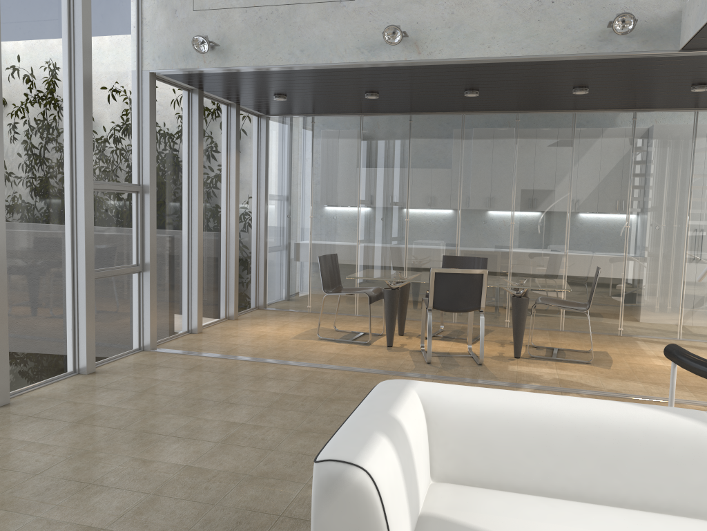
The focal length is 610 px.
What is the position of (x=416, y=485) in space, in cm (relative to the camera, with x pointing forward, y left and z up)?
(217, -22, -78)

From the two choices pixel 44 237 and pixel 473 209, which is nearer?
pixel 44 237

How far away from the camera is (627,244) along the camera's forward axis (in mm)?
7321

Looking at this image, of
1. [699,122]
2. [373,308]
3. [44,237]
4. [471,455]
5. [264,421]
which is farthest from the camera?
[373,308]

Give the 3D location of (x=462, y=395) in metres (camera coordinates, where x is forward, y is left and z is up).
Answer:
(2.51, -0.45, -0.53)

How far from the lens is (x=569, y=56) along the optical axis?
480cm

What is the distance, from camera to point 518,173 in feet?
24.9

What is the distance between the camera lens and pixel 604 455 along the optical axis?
7.50ft

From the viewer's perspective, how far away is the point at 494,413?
242cm

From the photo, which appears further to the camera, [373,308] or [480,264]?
[373,308]

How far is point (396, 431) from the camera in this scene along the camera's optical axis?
84.1 inches

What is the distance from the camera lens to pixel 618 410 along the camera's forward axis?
2356 mm

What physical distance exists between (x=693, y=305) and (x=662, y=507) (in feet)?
19.0

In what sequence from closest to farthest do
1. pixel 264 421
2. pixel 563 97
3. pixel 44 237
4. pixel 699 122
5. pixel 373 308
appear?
pixel 264 421, pixel 44 237, pixel 563 97, pixel 699 122, pixel 373 308

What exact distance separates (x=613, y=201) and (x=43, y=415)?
637cm

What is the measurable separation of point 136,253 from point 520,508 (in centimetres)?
469

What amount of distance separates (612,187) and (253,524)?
613 centimetres

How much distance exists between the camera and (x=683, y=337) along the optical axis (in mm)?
7293

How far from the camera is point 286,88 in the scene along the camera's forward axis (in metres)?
6.49

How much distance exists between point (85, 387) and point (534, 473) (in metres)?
3.72

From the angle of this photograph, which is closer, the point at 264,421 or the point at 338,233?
the point at 264,421

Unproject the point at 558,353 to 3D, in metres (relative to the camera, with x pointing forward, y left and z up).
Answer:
(6.41, -2.15, -0.92)

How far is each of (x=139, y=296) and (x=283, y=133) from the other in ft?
11.1
